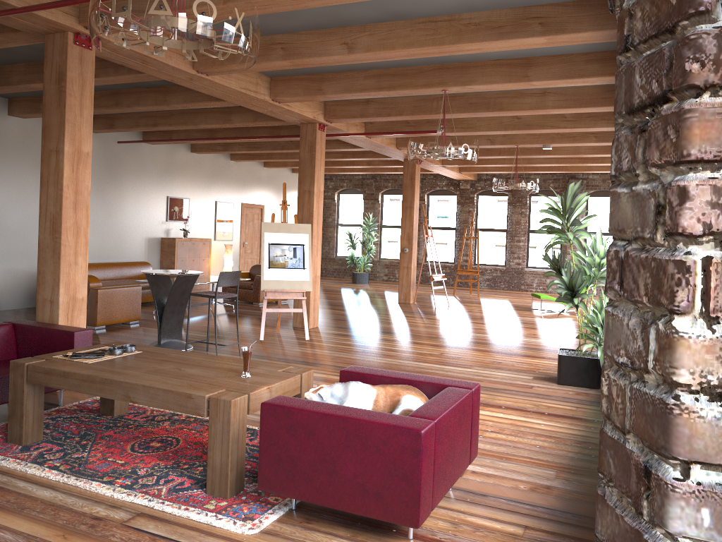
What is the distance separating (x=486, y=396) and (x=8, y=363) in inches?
159

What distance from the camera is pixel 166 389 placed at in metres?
3.50

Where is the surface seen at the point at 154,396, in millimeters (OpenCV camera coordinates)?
(-1167, 876, 3535)

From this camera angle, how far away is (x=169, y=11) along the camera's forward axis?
2.70m

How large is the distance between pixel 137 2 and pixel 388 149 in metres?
9.43

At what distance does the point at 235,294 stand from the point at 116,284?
472 cm

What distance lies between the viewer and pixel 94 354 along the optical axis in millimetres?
4216

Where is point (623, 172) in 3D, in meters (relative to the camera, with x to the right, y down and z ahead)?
(0.32, -0.09, 0.77)

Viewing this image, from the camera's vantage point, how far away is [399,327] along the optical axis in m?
9.86

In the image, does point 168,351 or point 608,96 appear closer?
point 168,351

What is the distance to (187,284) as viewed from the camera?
293 inches

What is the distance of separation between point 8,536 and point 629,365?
10.3 ft

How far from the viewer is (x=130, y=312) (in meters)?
9.09

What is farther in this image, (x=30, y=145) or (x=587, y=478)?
(x=30, y=145)

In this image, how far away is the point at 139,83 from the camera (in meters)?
8.55

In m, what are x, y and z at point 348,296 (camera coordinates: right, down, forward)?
(-0.29, 1.25, 14.51)

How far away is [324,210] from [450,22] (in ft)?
47.3

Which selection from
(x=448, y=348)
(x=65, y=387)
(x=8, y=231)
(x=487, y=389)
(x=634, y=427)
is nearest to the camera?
(x=634, y=427)

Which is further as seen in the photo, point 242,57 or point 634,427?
point 242,57

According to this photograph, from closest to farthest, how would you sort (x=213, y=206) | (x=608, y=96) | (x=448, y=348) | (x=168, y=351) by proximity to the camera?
1. (x=168, y=351)
2. (x=608, y=96)
3. (x=448, y=348)
4. (x=213, y=206)

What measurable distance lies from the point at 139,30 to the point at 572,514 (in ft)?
10.9

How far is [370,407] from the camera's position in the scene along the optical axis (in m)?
3.42

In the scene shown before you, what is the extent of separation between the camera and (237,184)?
1562 centimetres
